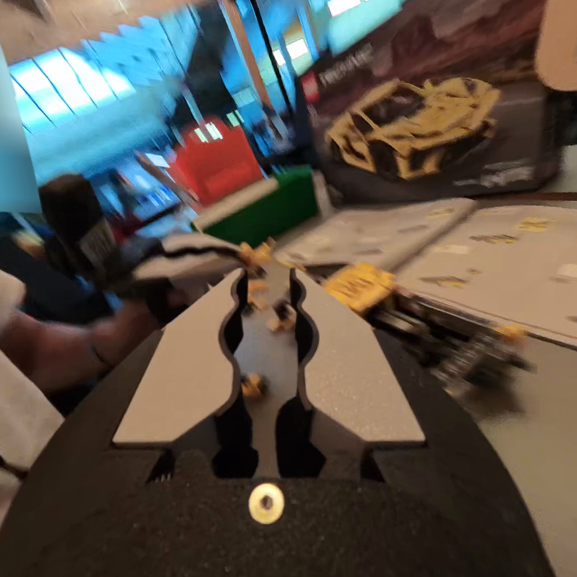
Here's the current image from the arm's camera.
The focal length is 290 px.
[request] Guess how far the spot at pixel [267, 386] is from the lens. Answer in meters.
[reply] 0.28 meters
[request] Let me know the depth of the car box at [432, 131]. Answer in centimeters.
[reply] 46 centimeters
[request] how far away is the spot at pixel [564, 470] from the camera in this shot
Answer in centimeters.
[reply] 16 centimeters
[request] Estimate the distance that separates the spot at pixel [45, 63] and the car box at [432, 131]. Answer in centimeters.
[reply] 596 centimeters
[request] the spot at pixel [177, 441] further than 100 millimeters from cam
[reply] no
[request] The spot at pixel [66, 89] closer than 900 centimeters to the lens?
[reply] yes
